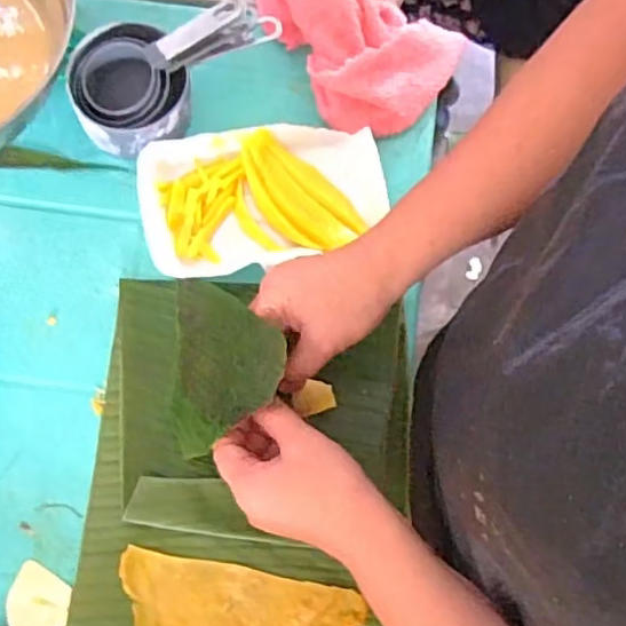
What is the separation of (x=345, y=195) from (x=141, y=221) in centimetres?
16.0

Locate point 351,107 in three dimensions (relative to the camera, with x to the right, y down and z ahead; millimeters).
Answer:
(28, -155, 540)

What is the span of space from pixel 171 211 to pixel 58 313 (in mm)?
116

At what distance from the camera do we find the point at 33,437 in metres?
0.481

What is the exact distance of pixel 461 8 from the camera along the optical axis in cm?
95.0

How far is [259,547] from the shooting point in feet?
1.548

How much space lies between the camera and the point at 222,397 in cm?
45.9

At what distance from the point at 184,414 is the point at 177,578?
115mm

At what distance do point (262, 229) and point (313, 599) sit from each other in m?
0.274

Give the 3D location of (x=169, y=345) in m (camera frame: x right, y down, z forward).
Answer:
(-0.107, 0.024, 0.505)

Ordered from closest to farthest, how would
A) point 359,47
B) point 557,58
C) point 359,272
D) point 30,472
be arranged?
point 557,58, point 359,272, point 30,472, point 359,47

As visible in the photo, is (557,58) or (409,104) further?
(409,104)

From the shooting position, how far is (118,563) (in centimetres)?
46.0

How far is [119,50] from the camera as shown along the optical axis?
1.715 feet

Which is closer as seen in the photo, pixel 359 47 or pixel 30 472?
pixel 30 472

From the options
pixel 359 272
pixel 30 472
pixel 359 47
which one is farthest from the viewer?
pixel 359 47

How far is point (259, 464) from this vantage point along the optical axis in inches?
15.93

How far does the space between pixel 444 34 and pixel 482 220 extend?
26.1cm

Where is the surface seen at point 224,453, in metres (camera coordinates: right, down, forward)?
(-0.055, 0.088, 0.421)

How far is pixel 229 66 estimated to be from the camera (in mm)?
562

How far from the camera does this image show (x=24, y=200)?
20.95 inches

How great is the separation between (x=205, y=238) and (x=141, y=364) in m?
0.108

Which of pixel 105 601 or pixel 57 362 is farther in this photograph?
pixel 57 362
